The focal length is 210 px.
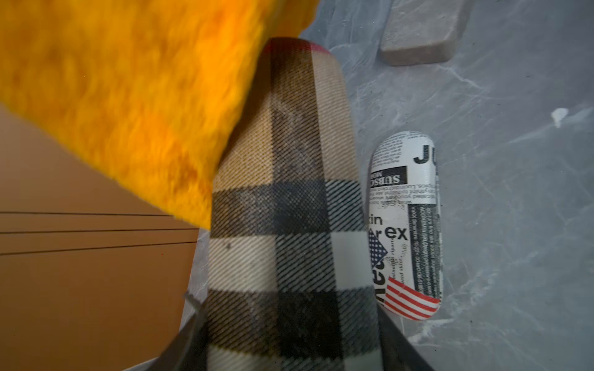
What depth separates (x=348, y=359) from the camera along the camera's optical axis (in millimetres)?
67

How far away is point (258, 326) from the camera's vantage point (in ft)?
0.227

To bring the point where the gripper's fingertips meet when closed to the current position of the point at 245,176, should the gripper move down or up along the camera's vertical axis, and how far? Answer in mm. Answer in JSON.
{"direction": "up", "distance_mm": 52}

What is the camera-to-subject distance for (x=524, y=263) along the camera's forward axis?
0.517 ft

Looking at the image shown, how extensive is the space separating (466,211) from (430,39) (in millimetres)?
150

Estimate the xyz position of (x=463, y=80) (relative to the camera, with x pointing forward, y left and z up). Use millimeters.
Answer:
(197, -164, 90)

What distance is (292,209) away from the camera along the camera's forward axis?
0.076 metres

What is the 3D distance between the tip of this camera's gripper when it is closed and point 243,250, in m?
0.038

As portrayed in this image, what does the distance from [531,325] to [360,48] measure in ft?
1.013

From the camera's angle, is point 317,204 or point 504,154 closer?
point 317,204

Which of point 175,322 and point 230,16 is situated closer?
point 230,16

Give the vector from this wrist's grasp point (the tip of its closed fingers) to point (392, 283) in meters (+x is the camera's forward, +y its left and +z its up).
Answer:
(0.092, -0.092, -0.035)

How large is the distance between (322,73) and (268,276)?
8.0 centimetres

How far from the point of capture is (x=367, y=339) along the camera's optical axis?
70 millimetres

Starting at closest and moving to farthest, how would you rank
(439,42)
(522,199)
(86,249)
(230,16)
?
(230,16) < (522,199) < (439,42) < (86,249)

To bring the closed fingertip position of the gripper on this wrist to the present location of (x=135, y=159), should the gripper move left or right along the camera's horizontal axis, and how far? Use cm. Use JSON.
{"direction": "left", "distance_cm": 6.6}

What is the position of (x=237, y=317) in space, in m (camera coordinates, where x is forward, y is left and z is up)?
(0.070, 0.018, -0.043)

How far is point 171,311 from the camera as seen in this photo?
1.922 ft

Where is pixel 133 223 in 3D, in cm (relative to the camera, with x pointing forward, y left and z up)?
(49.2, 37.1, -9.2)

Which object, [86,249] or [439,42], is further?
[86,249]

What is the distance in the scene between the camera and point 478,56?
19.1 cm

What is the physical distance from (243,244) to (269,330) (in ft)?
0.092

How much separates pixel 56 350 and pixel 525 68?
84.6 cm

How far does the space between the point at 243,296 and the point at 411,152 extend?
0.181 m

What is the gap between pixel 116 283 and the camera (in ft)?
1.601

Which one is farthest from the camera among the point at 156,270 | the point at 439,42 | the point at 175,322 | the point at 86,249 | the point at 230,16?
the point at 175,322

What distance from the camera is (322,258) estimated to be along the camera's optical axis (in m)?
0.072
